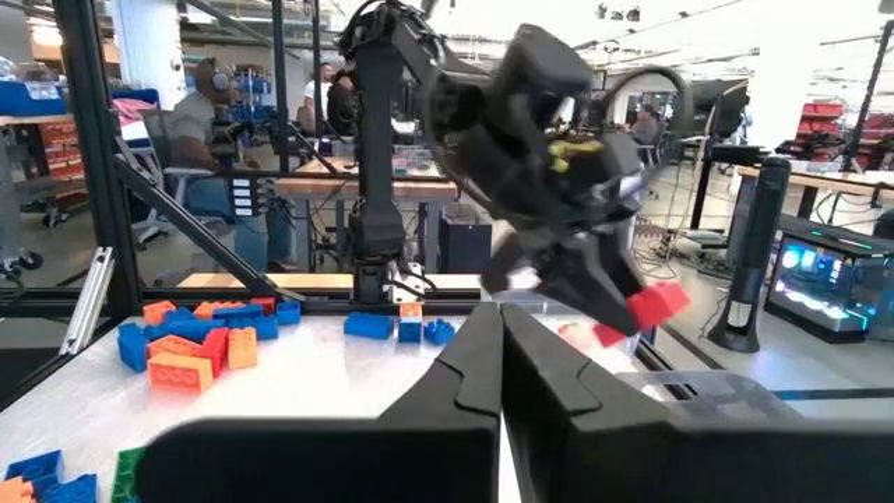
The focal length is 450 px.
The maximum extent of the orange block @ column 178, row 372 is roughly 7.0 centimetres.
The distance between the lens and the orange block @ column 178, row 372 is 49.8 centimetres.
